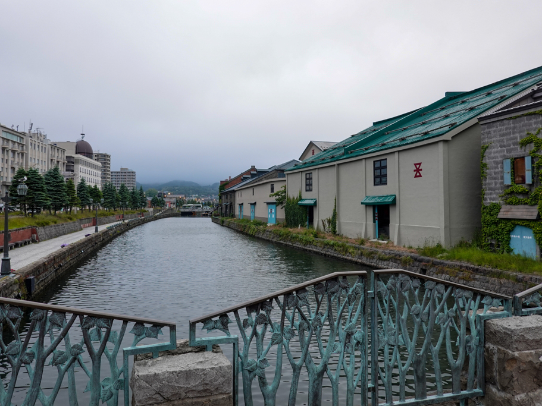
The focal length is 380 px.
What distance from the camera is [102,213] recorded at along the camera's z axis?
228 feet

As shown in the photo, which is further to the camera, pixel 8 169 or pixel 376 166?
pixel 8 169

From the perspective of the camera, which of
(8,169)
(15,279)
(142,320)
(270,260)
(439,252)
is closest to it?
(142,320)

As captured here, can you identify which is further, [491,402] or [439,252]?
[439,252]

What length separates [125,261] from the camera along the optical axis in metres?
25.6

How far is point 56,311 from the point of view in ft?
10.9

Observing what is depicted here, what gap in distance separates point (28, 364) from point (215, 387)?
5.70 ft

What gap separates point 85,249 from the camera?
2926 cm

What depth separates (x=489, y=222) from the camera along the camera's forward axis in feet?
56.9

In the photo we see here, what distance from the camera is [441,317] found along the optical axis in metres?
4.28

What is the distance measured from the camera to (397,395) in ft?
23.6

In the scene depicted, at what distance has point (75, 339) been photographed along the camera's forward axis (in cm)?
1047

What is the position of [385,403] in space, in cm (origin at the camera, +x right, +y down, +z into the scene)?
(125, 218, 407)

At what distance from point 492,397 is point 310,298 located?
1088 centimetres

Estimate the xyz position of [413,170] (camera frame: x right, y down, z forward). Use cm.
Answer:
(839, -193, 2202)

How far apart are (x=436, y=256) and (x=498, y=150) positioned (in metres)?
5.66

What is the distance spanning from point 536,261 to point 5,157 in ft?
292

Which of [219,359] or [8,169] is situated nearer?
[219,359]

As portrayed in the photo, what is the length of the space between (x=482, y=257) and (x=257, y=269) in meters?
11.6

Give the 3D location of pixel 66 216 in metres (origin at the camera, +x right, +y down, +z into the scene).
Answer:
(-24.02, 1.61, 44.61)

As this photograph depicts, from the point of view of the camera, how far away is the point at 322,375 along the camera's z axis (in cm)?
392

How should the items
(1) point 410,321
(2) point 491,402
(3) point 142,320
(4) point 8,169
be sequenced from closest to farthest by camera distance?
(3) point 142,320, (2) point 491,402, (1) point 410,321, (4) point 8,169

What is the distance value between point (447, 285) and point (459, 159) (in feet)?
58.9
